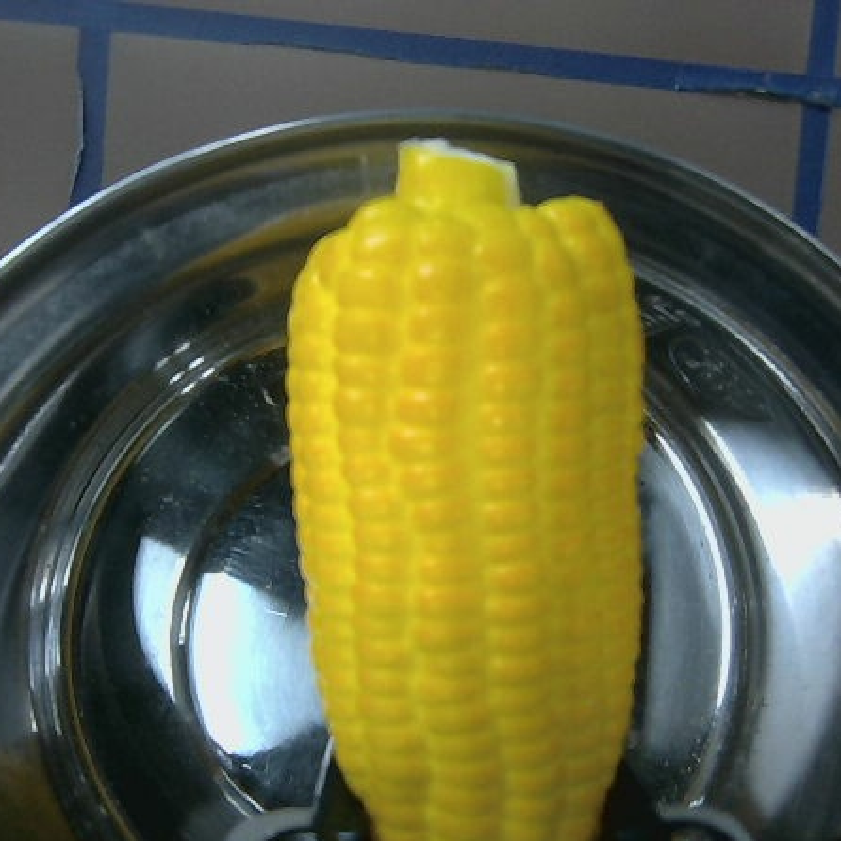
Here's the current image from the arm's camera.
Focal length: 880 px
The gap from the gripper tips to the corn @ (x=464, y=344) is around 8.8cm.
